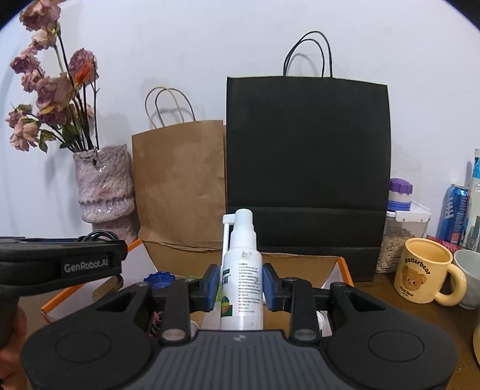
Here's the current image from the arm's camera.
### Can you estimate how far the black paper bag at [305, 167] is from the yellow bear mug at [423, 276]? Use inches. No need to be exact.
10in

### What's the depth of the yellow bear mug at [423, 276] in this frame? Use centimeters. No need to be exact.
24cm

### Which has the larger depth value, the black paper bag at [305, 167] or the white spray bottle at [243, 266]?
The black paper bag

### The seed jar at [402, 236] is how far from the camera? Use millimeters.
312mm

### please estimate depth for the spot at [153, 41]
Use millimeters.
361mm

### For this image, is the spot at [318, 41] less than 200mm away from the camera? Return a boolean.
False

